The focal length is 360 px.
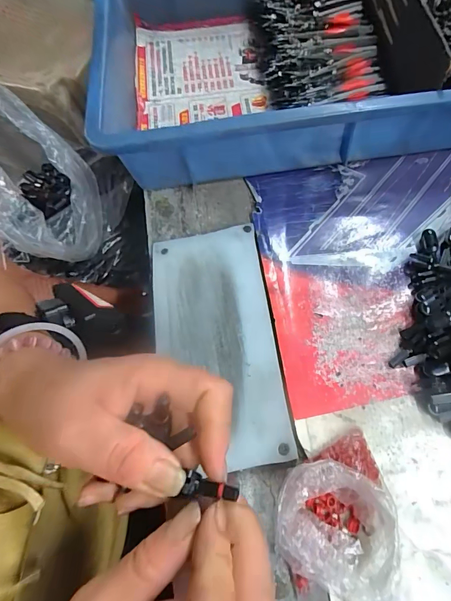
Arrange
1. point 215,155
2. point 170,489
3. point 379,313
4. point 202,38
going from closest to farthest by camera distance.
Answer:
1. point 170,489
2. point 379,313
3. point 215,155
4. point 202,38

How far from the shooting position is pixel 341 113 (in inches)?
10.85

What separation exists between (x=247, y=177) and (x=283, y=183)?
3.6 cm

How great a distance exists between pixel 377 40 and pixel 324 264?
25.2 centimetres

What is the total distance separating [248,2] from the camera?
0.43m

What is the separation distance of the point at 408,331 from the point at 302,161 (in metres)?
0.19

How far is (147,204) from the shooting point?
14.65 inches

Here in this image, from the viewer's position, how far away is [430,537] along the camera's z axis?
0.751 feet

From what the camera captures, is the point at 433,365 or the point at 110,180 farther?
the point at 110,180

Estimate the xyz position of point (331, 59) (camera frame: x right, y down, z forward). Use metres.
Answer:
(0.109, -0.238, 0.327)

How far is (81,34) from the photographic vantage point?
1.00 meters

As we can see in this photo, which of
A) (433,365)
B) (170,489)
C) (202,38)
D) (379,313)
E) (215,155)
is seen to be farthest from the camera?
(202,38)

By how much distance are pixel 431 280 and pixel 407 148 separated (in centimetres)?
14.7

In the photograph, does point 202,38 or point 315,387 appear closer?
point 315,387

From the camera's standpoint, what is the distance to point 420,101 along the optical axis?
269 millimetres

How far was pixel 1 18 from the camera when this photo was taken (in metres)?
0.98

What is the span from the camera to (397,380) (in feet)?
0.88

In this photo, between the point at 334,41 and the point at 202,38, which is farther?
the point at 202,38

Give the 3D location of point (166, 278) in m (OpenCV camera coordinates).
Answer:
(-0.043, -0.022, 0.329)

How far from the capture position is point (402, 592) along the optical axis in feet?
0.73

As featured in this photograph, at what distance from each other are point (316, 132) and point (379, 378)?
21.6 centimetres

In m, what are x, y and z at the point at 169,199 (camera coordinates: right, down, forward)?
(-0.046, -0.102, 0.369)

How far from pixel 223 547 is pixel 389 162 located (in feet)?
1.16
